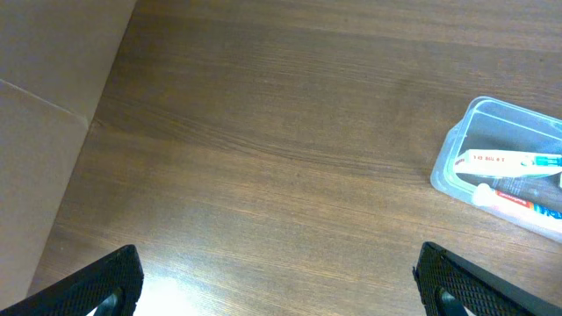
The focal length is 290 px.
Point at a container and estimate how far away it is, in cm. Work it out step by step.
Pixel: (494, 172)
Edges: (493, 215), (535, 112)
Size in pixels = √((535 - 493)² + (215 - 112)²) = 111 px
True size ≈ 16.3 cm
Depth = focal length · true size / size in pixels = 290 · 16.3 / 111 = 42.6 cm
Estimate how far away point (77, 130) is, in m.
0.560
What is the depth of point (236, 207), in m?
0.503
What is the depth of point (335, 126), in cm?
51.5
